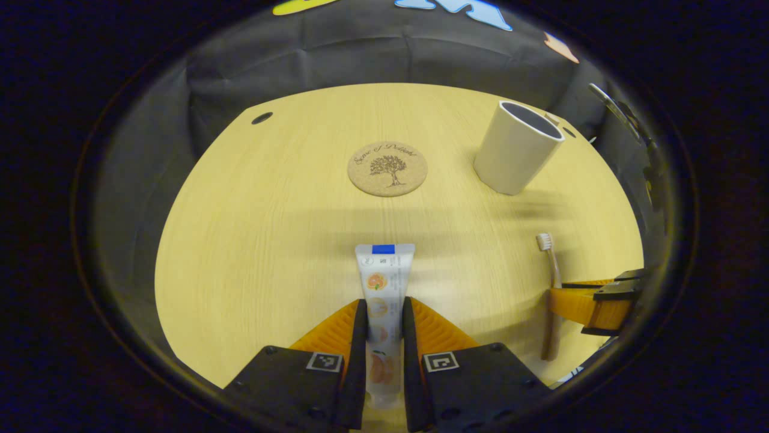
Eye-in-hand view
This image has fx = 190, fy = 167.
Of the white cup @ 524,139 and the round cork coaster @ 388,164, the one sitting further away is the round cork coaster.
Side to side, the width of the round cork coaster @ 388,164 is about 12 centimetres.
The segment joining the round cork coaster @ 388,164 and the white cup @ 524,139 has a length of 20 centimetres.
